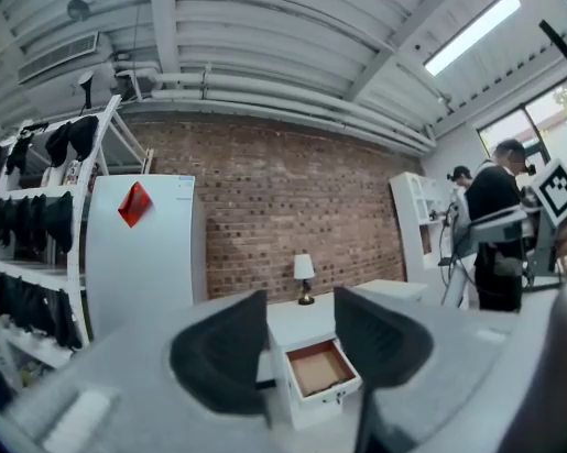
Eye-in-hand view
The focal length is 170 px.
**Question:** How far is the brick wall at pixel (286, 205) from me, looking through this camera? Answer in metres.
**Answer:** It's 1.55 meters away.

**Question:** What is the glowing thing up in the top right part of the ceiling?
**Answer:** It's a long, bright ceiling light.

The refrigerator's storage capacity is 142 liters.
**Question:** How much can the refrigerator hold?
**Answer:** 142 liters

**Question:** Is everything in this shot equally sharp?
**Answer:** No, the gripper in the foreground is quite blurry, and the background is somewhat soft too.

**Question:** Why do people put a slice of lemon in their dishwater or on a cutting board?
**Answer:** Lemon juice helps cut grease and freshen up lingering smells.

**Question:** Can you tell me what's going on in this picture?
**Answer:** A gripper is pointed at a white cabinet with an open drawer in a workshop-like room, with a refrigerator and shelves on the left and people standing on the right.

